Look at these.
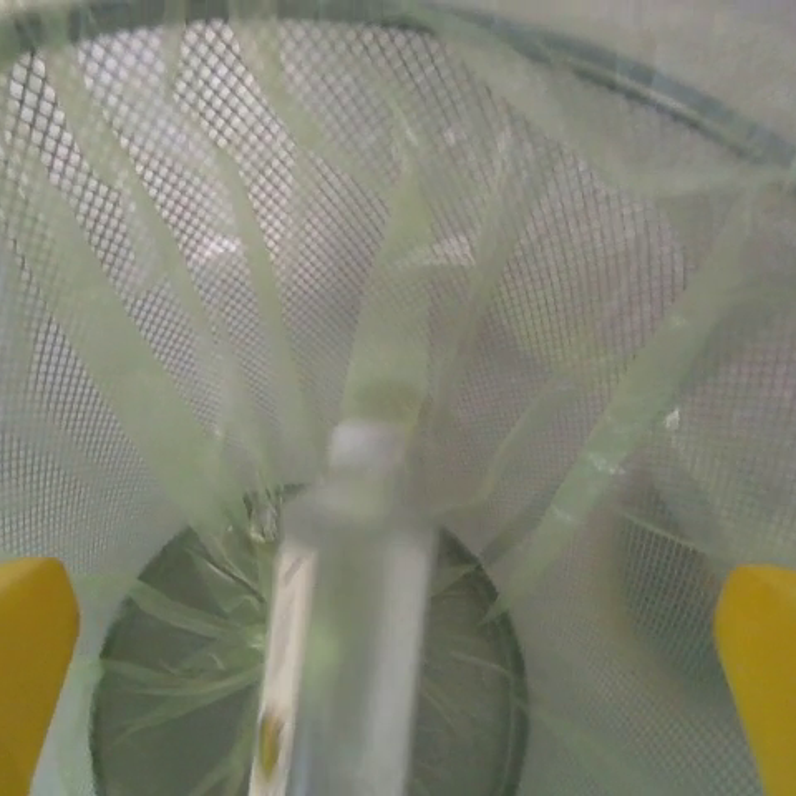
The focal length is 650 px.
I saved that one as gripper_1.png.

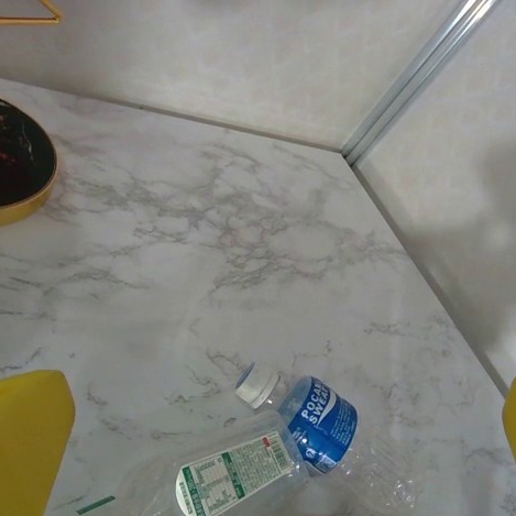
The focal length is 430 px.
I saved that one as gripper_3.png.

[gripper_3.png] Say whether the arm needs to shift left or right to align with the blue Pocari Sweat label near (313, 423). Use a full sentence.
To line up with the blue Pocari Sweat label near (313, 423), the gripper must shift right.

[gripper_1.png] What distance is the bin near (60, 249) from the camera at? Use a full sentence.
Looking through the camera, the bin near (60, 249) is about 16.6 centimetres away.

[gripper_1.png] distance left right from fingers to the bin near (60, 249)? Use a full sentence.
Relative to the jaws, the side-to-side position of the bin near (60, 249) is 8.7 centimetres to the left.

